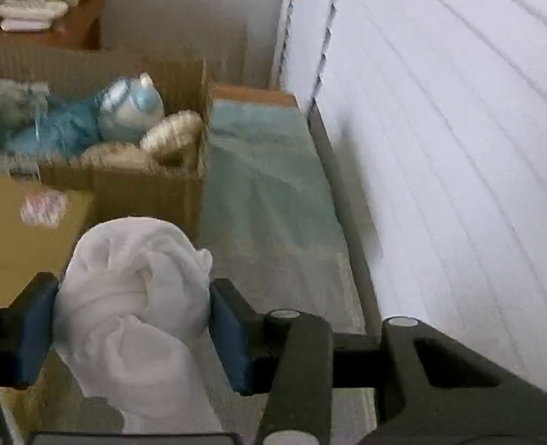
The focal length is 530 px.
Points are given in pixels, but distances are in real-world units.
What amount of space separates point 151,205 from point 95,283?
16.7cm

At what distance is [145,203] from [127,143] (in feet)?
0.277

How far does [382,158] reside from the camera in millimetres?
352

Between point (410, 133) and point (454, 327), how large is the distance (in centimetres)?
12.0

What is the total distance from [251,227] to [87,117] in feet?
0.463

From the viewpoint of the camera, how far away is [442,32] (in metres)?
0.265

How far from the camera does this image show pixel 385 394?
8.5 cm

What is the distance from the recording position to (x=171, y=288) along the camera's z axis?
0.125 m

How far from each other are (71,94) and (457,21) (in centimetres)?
27.8

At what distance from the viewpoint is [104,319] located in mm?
116

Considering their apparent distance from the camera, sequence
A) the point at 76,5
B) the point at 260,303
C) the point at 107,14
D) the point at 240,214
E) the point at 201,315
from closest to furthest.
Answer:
the point at 201,315, the point at 260,303, the point at 240,214, the point at 76,5, the point at 107,14

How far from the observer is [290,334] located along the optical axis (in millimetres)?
93

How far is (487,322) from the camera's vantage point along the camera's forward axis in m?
0.211

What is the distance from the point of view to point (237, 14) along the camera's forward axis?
0.966 meters

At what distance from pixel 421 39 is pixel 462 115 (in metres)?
0.070

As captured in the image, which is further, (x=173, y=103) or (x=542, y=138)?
(x=173, y=103)

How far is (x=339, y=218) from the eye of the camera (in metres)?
0.402

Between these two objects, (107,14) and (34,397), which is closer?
(34,397)

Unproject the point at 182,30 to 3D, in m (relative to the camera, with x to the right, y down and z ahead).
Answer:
(-0.166, -0.368, 0.977)

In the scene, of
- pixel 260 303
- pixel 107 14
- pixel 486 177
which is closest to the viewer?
pixel 486 177

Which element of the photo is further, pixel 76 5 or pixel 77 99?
pixel 76 5

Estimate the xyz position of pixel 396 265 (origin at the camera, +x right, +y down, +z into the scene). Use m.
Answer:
(0.074, 0.026, 0.315)

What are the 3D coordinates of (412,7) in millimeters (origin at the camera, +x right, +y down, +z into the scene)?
(90, -125, 301)
